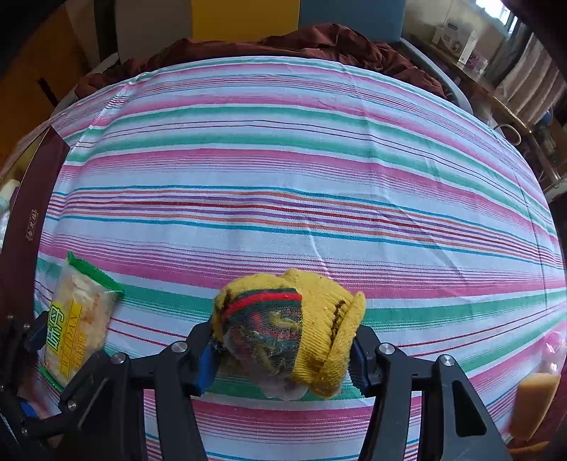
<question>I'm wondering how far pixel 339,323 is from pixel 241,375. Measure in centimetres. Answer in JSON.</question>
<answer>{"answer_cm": 6.4}</answer>
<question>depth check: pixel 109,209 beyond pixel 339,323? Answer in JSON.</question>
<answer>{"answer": true}</answer>
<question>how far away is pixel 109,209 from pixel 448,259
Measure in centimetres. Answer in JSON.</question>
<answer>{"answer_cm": 27.7}</answer>
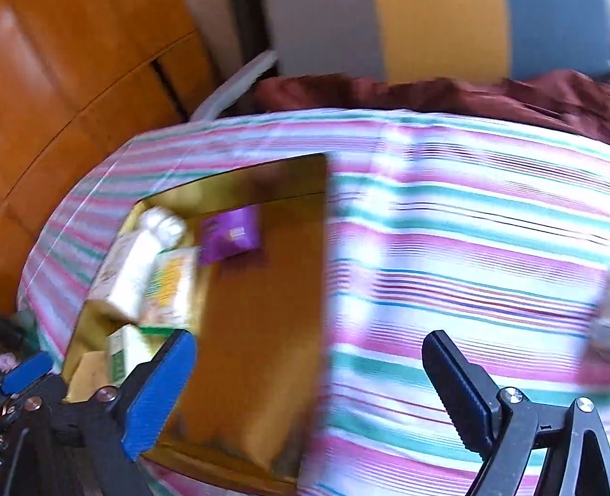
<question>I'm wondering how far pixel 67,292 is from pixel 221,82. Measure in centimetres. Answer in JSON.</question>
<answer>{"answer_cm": 127.6}</answer>
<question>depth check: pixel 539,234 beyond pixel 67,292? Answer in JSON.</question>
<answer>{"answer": false}</answer>
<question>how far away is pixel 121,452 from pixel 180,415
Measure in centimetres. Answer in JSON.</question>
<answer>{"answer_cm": 20.2}</answer>
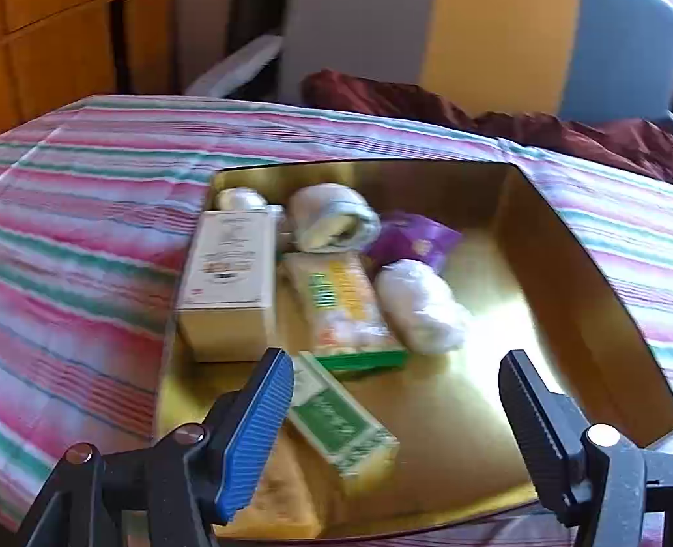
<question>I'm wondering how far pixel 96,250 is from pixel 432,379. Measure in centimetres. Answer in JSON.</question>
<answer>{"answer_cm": 30.5}</answer>
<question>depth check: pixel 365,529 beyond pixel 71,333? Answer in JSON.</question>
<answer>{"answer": false}</answer>
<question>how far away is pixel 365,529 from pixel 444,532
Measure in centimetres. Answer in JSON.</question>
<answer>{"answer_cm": 4.1}</answer>
